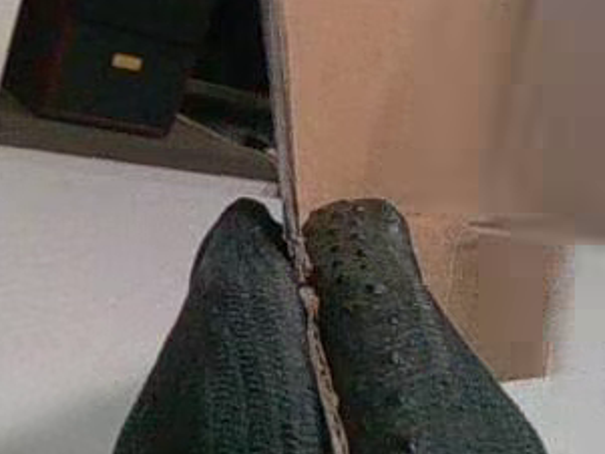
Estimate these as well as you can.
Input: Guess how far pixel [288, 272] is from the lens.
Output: 7.9 cm.
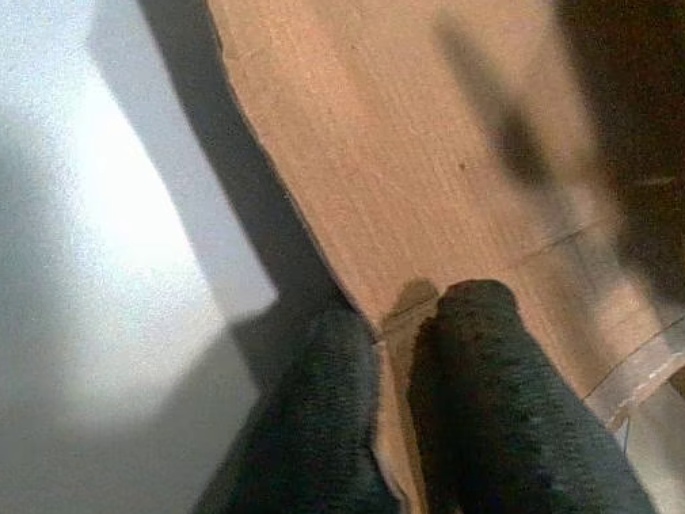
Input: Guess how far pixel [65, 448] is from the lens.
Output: 7.5 cm.
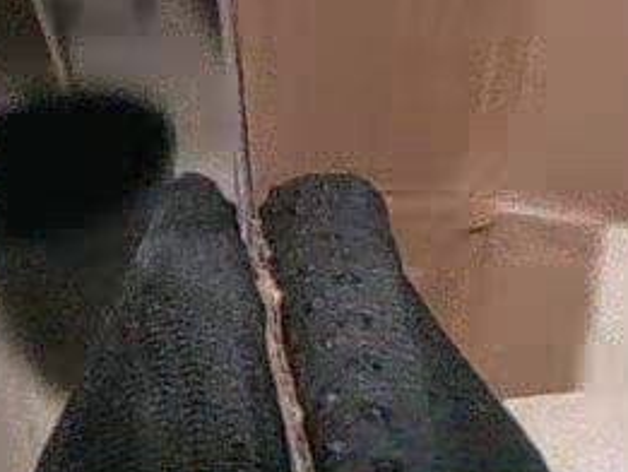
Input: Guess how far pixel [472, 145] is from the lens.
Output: 19.4 cm.
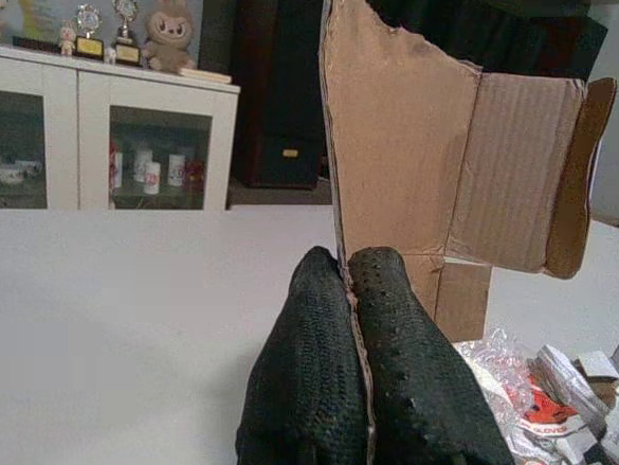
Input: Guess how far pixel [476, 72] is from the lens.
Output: 21.8 cm.
